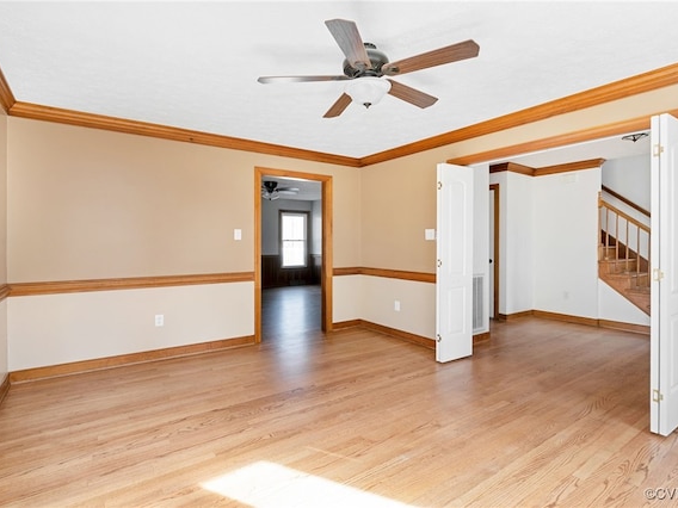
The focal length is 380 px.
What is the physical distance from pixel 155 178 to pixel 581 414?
4.34m

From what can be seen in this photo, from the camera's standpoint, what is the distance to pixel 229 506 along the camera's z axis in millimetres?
1788

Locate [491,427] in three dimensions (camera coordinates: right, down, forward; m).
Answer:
(1.02, 1.16, 2.54)

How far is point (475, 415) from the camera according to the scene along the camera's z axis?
2.72 meters

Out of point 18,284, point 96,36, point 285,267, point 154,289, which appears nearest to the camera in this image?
point 96,36

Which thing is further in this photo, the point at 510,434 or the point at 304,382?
the point at 304,382

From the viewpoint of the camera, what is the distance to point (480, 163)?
4.00 metres

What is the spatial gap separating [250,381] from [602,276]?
17.2ft

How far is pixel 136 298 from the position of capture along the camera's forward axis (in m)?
3.88

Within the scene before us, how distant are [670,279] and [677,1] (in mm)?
1561

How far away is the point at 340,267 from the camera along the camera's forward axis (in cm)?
543

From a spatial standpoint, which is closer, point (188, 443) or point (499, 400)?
point (188, 443)

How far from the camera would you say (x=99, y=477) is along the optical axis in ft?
6.51

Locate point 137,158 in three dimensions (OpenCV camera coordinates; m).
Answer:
(-2.06, -0.98, 3.86)

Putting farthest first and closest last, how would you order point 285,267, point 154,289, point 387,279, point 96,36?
1. point 285,267
2. point 387,279
3. point 154,289
4. point 96,36

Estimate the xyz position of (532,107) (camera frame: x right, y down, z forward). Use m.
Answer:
(1.70, -1.28, 3.33)

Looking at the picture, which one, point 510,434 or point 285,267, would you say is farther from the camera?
point 285,267

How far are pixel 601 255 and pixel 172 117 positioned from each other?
6.03 metres

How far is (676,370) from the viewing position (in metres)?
2.50

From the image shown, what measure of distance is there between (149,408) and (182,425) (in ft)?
1.42

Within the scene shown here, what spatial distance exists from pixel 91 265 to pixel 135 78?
190 centimetres

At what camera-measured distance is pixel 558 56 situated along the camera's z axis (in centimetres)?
244

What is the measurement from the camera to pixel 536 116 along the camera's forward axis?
3352mm
